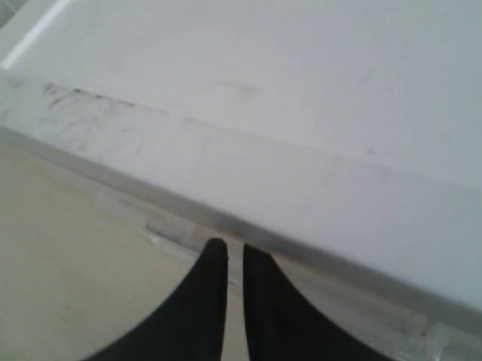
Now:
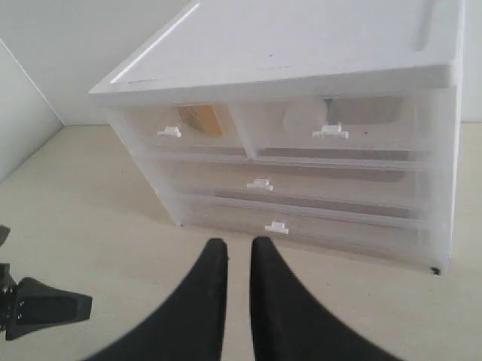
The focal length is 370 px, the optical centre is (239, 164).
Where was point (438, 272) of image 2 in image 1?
out of view
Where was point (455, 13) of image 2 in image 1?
out of view
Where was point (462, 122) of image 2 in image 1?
out of view
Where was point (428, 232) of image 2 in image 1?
out of view
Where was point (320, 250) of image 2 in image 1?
out of view
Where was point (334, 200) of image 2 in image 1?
out of view
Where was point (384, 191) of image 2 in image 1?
out of view
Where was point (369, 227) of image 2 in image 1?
out of view
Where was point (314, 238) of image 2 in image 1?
out of view
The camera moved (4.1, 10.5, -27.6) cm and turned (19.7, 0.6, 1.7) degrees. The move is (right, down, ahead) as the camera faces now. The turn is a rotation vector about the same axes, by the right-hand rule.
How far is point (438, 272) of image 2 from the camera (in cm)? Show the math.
Match in image 1: out of view, so can't triangulate
Depth by eye: about 37.8 cm
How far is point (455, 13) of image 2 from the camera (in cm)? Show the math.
Match in image 1: out of view, so can't triangulate
Depth by eye: about 28.2 cm
